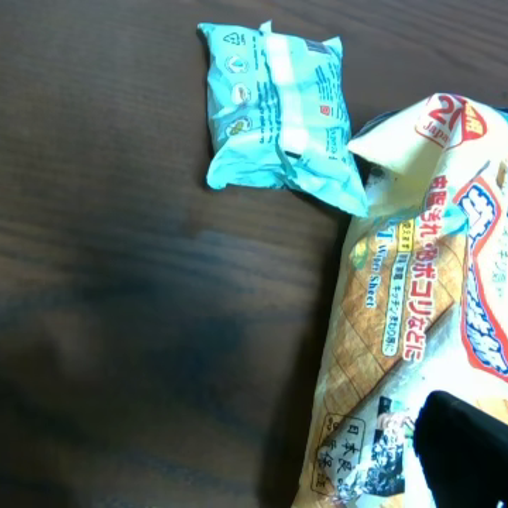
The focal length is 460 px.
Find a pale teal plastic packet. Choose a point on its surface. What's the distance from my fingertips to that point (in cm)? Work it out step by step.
Where the fingertips would meet: pixel (189, 417), depth ≈ 9.5 cm
Pale teal plastic packet: pixel (280, 120), depth ≈ 22.0 cm
Forward = object depth − fingertip depth = 22.0 − 9.5 = 12.5 cm
Right of the fingertips ≈ 4.2 cm
Down from the fingertips ≈ -9.8 cm
Distance = √(forward² + right² + down²) = √(12.5² + 4.2² + (-9.8)²) = 16.4 cm
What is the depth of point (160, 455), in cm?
17.7
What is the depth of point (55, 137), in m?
0.219
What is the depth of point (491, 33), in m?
0.334
